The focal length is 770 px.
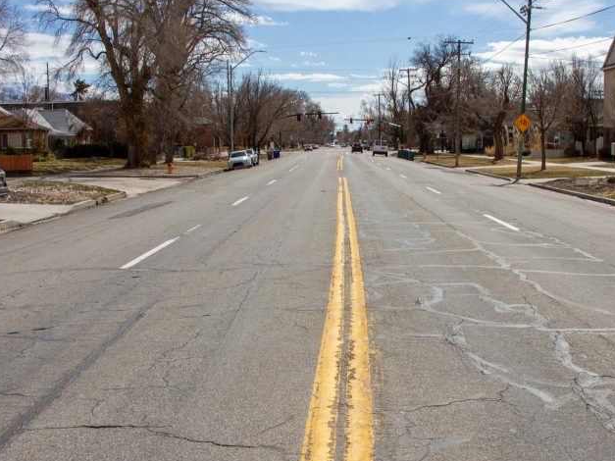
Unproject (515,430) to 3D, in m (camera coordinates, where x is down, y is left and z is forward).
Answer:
(1.30, -1.35, 4.97)

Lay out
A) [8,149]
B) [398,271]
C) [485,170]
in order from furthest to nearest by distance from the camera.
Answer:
1. [8,149]
2. [485,170]
3. [398,271]

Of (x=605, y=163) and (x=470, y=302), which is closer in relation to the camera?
(x=470, y=302)

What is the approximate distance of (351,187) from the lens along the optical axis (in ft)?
101

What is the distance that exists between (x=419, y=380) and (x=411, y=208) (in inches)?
621

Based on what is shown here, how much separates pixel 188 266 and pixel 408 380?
659 centimetres

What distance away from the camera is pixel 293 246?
14.0 meters

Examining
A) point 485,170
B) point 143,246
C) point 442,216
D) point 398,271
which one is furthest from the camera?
point 485,170

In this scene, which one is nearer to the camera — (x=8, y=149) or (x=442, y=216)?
(x=442, y=216)

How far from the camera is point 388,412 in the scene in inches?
210

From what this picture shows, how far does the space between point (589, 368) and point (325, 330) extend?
8.44 ft

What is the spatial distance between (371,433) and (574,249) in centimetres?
968

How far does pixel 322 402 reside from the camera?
5.54m

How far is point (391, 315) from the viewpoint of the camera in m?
8.34

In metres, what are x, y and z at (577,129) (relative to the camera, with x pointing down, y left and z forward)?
(-9.04, -24.25, 68.50)

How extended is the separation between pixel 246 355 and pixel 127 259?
668cm

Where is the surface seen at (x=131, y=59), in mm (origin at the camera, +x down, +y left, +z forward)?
(-10797, 11057, 49133)

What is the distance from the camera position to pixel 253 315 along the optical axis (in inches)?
334

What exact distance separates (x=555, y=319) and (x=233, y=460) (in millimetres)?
4708

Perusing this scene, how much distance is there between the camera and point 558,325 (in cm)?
785

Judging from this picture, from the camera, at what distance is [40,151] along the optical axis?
67663 mm

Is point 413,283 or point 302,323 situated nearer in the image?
point 302,323

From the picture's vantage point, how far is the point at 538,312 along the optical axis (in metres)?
8.44
